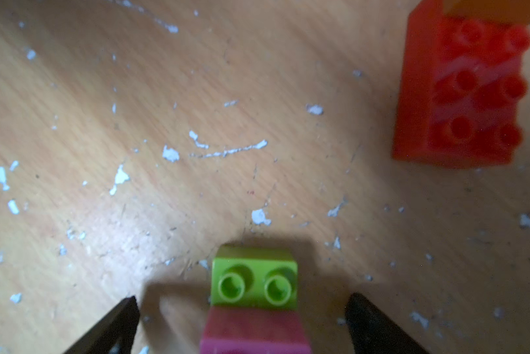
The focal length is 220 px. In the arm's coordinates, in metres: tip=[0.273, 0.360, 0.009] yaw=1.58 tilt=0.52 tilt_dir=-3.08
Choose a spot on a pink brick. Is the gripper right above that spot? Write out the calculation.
Pink brick: at (253, 343)
Going straight down, the gripper lands at: (236, 308)
Offset right in the picture ≈ 0.006 m
Offset up in the picture ≈ 0.001 m
Picture right, in the arm's axes = (cos(yaw), sin(yaw)) = (cos(1.58), sin(1.58)) = (-0.009, 1.000)
Picture up, in the arm's axes = (-sin(yaw), cos(yaw)) = (-1.000, -0.009)
Move = offset right * picture right + offset up * picture up = 0.006 * (-0.009, 1.000) + 0.001 * (-1.000, -0.009) = (-0.001, 0.006) m
New position = tip + move = (0.273, 0.360) + (-0.001, 0.006) = (0.272, 0.366) m
Distance to move = sqrt((-0.001)^2 + 0.006^2) = 0.006 m
Lined up (within 0.02 m)? 0.006 < 0.02, so yes
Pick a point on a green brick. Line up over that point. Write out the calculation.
Green brick: at (255, 275)
Going straight down, the gripper lands at: (236, 308)
Offset right in the picture ≈ 0.008 m
Offset up in the picture ≈ 0.017 m
Picture right, in the arm's axes = (cos(yaw), sin(yaw)) = (cos(1.58), sin(1.58)) = (-0.009, 1.000)
Picture up, in the arm's axes = (-sin(yaw), cos(yaw)) = (-1.000, -0.009)
Move = offset right * picture right + offset up * picture up = 0.008 * (-0.009, 1.000) + 0.017 * (-1.000, -0.009) = (-0.017, 0.008) m
New position = tip + move = (0.273, 0.360) + (-0.017, 0.008) = (0.256, 0.368) m
Distance to move = sqrt((-0.017)^2 + 0.008^2) = 0.019 m
Already lined up (within 0.02 m)? 0.019 < 0.02, so yes
